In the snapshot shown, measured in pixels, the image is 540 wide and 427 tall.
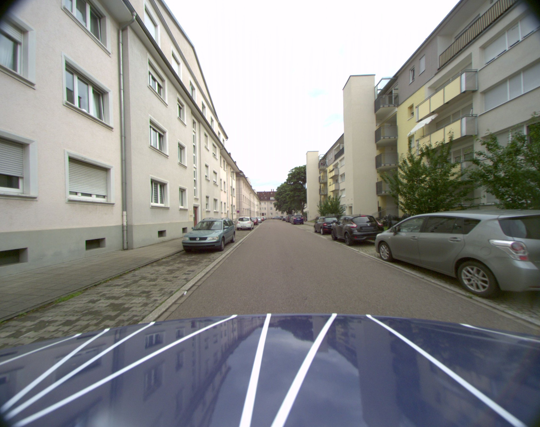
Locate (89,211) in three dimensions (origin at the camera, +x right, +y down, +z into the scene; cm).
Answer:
(-650, -6, 697)

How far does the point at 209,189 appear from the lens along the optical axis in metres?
19.3

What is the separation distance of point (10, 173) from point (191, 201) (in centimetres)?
992

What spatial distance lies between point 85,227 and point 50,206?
1245 mm

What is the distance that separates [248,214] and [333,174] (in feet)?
80.0

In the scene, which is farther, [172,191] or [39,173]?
[172,191]

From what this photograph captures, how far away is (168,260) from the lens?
7.56m

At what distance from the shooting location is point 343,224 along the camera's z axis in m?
10.6

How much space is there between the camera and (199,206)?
663 inches

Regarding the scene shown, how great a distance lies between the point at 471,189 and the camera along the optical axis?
11.7 meters

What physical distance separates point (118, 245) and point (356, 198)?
2024 centimetres

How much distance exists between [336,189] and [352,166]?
16.3m

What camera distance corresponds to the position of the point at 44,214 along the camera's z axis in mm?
5565

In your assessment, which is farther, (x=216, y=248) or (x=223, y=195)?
(x=223, y=195)

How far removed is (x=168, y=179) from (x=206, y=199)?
7.58 meters

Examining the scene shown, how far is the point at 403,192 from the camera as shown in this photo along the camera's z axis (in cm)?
1272

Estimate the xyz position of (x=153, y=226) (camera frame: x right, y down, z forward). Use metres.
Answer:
(-6.05, 0.66, 10.08)

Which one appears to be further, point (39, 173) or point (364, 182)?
point (364, 182)

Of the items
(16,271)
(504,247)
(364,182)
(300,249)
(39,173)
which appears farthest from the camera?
(364,182)

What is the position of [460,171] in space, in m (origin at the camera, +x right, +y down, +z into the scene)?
(10.30, -2.26, 10.50)

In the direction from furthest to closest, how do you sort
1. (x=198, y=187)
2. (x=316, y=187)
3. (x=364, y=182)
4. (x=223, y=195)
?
(x=316, y=187), (x=223, y=195), (x=364, y=182), (x=198, y=187)

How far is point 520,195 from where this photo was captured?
7.06 meters

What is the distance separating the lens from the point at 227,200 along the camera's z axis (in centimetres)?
2896
